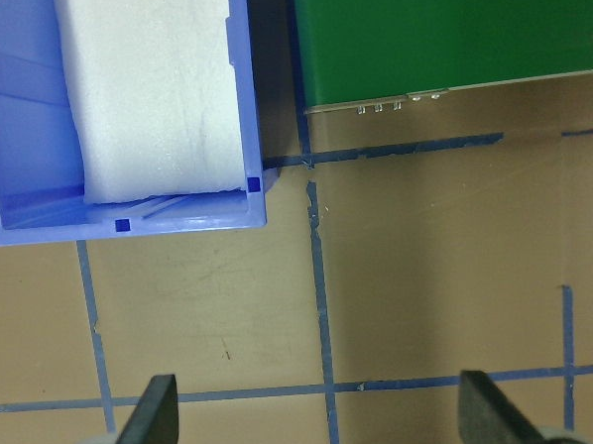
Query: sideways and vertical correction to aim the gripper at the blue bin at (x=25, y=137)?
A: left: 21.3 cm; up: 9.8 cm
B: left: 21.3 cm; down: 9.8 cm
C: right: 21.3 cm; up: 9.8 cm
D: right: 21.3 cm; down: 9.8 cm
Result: A
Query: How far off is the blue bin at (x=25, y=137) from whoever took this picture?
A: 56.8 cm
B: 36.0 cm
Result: B
